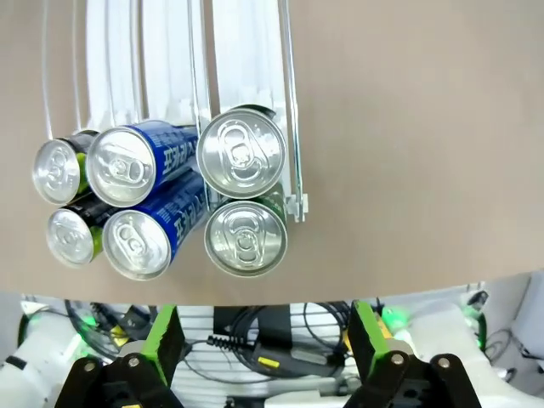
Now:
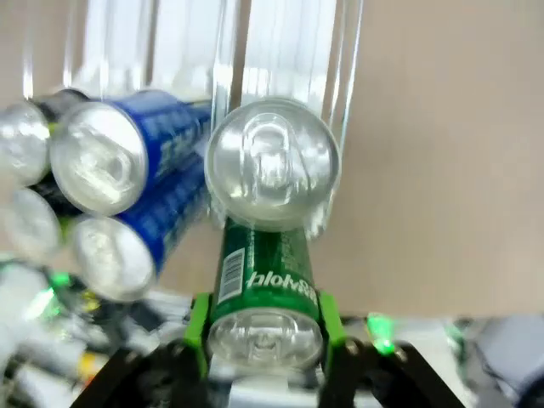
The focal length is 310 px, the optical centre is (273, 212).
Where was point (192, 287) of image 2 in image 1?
[211, 298]
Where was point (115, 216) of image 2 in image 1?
[136, 208]
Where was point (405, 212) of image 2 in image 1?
[379, 191]
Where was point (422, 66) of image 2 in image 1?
[363, 65]
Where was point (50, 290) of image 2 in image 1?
[80, 334]
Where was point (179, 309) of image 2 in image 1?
[205, 333]
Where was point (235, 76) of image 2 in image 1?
[213, 104]
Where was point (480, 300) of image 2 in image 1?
[477, 262]
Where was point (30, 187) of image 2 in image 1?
[64, 207]
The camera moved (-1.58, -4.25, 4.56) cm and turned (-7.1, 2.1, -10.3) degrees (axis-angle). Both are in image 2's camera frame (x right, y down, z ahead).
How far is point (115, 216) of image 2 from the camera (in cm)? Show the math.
Match in image 1: (136, 208)
Lens distortion: too large to triangulate
Estimated depth: about 13.3 cm
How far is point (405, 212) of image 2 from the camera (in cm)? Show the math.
Match in image 1: (379, 191)
Lens distortion: too large to triangulate
Estimated depth: about 27.7 cm
